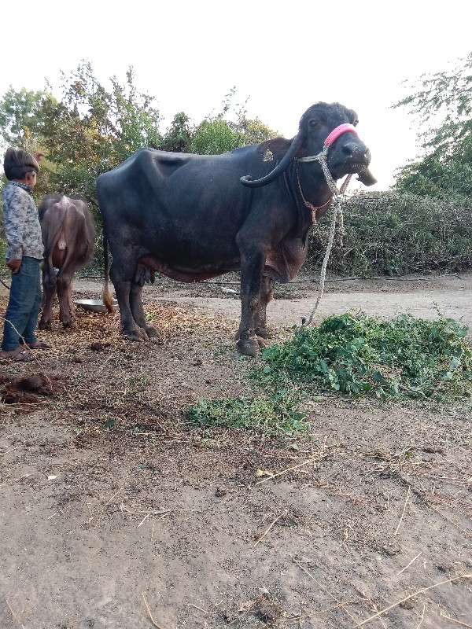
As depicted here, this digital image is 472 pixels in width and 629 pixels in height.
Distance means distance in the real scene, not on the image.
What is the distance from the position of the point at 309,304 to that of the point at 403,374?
4.40m

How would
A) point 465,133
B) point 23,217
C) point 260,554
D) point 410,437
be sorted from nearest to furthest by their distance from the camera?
point 260,554, point 410,437, point 23,217, point 465,133

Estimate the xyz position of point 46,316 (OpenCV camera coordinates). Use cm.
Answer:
(-210, 2, 570)

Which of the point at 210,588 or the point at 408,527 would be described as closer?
the point at 210,588

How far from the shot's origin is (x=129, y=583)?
1696 millimetres

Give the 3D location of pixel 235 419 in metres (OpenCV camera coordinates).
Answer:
(0.00, 0.62, 3.03)

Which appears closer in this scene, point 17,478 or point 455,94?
point 17,478

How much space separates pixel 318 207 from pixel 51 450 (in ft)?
9.91

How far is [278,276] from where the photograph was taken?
4871mm

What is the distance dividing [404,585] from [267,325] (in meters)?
4.29

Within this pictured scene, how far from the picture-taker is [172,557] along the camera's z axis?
71.8 inches

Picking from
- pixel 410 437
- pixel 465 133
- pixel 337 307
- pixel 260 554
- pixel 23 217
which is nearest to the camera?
pixel 260 554

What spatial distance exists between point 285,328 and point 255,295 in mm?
1211

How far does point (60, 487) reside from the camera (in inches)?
90.0

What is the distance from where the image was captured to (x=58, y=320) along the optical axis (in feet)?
20.4

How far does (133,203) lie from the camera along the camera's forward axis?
518 centimetres

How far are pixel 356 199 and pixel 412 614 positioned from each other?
12379mm

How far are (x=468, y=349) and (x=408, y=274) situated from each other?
372 inches

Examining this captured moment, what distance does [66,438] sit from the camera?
2.82 metres

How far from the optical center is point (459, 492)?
89.4 inches

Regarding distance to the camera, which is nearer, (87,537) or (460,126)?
(87,537)

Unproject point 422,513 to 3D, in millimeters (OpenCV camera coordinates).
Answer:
(761, 816, 2107)

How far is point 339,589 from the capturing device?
1.67 meters
